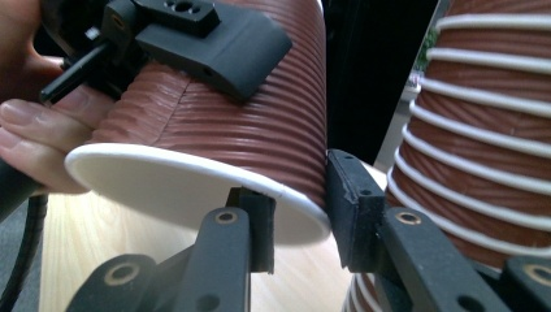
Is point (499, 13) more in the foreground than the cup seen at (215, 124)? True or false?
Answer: False
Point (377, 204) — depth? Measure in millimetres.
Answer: 76
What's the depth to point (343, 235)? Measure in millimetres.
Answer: 81
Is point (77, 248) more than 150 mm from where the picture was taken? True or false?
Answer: True
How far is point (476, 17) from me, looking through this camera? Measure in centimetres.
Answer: 11.5
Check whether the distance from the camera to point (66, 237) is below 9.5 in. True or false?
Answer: False
